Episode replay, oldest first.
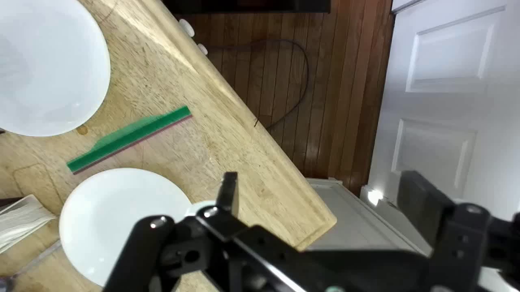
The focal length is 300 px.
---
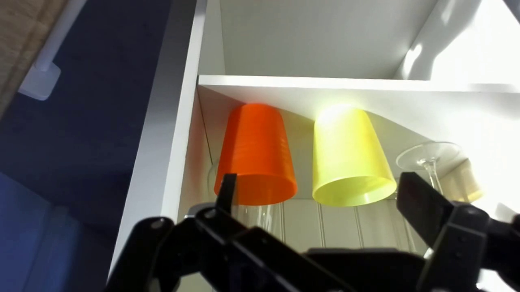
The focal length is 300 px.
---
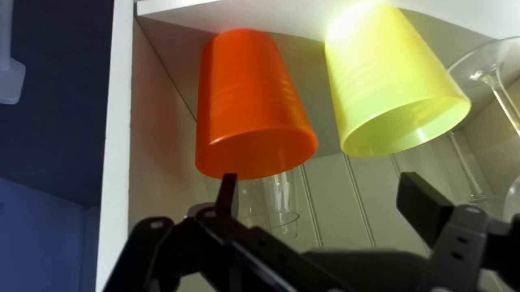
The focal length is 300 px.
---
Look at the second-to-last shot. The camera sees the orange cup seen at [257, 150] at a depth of twenty-six centimetres.
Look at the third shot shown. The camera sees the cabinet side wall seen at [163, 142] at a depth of nineteen centimetres.
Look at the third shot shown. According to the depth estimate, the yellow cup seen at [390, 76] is seventeen centimetres from the camera.
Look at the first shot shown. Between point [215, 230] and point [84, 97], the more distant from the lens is point [84, 97].
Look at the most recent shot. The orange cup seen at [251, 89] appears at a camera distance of seventeen centimetres.
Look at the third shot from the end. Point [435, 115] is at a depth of one hundred ten centimetres.
